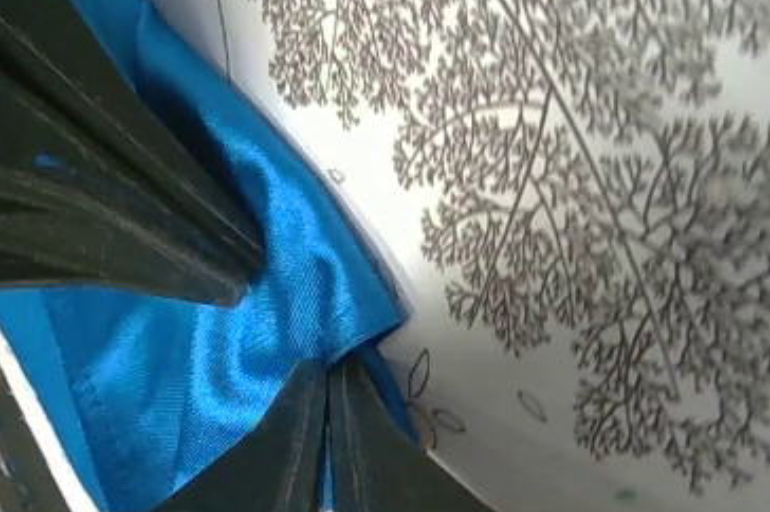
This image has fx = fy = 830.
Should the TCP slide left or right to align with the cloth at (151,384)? Left.
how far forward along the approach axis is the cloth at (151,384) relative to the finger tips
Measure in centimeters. Approx. 2.3cm.
